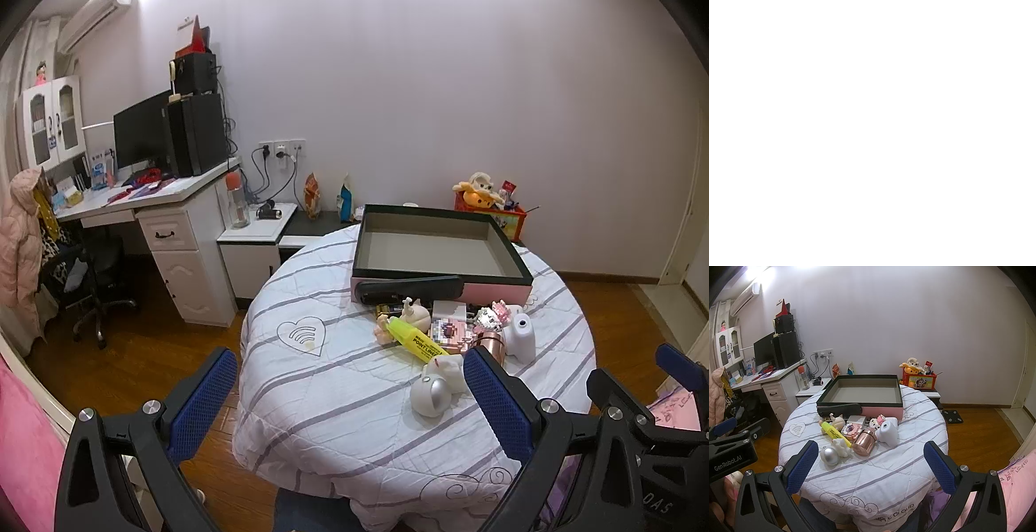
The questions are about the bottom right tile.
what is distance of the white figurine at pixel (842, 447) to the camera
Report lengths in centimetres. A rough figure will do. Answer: 27 cm
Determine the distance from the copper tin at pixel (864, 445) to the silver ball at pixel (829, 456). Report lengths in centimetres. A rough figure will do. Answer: 8 cm
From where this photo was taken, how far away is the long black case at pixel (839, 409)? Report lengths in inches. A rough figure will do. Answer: 15 in
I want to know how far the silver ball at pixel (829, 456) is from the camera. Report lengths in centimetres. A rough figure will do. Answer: 25 cm
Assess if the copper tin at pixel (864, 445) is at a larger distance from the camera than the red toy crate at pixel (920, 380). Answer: no
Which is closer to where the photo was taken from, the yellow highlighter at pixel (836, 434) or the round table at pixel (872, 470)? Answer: the round table
